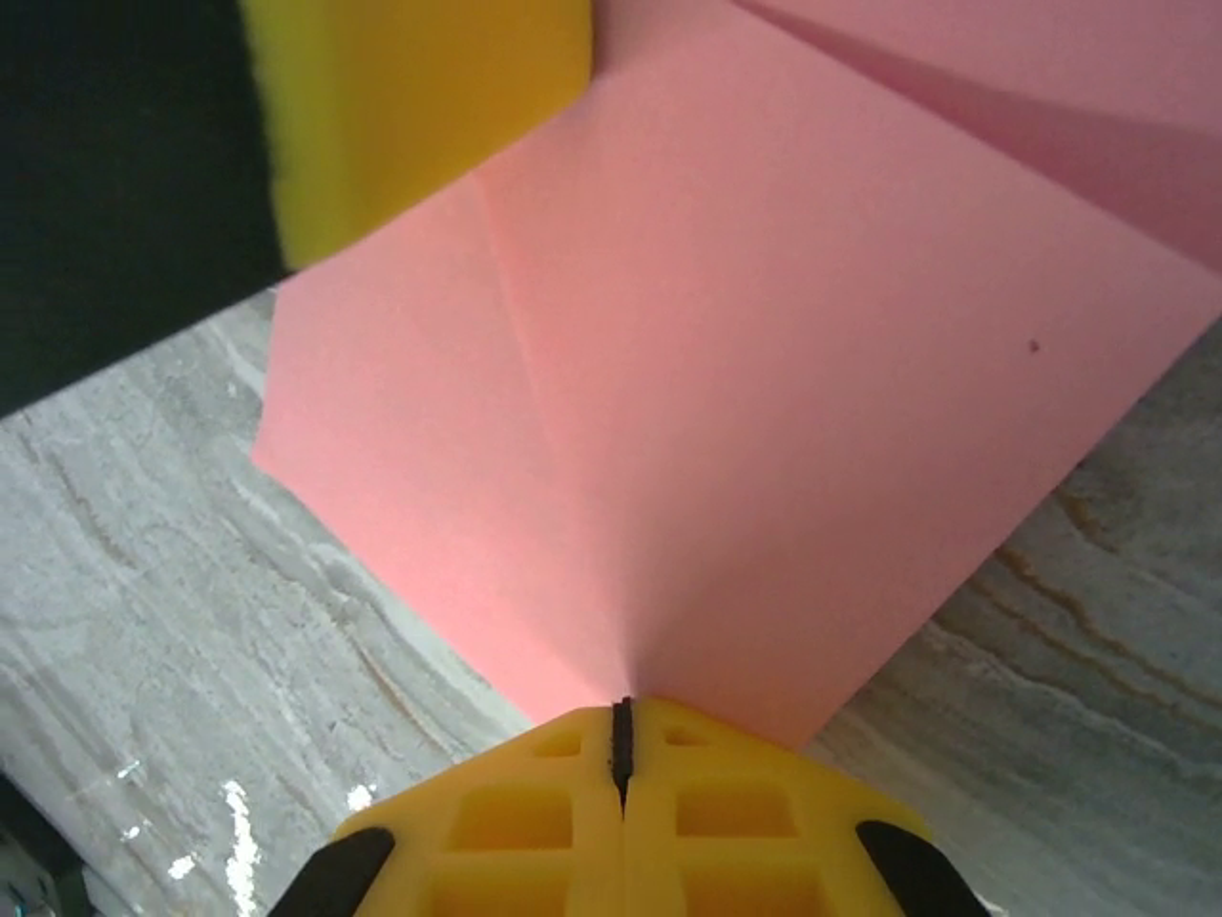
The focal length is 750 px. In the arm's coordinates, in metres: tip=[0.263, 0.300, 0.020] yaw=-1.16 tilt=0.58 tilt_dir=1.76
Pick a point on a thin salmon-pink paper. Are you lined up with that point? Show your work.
Thin salmon-pink paper: at (684, 400)
Going straight down, the gripper lands at: (649, 711)
Gap right in the picture: about 0.006 m
Gap up in the picture: about 0.043 m
Picture right, in the arm's axes = (cos(yaw), sin(yaw)) = (cos(-1.16), sin(-1.16)) = (0.399, -0.917)
Picture up, in the arm's axes = (-sin(yaw), cos(yaw)) = (0.917, 0.399)
Move = gap right * picture right + gap up * picture up = 0.006 * (0.399, -0.917) + 0.043 * (0.917, 0.399) = (0.042, 0.012) m
Goal = tip + move = (0.263, 0.300) + (0.042, 0.012) = (0.305, 0.312) m
Length of the move = sqrt(0.042^2 + 0.012^2) = 0.044 m
Lined up (within 0.02 m)? 0.044 >= 0.02, so no
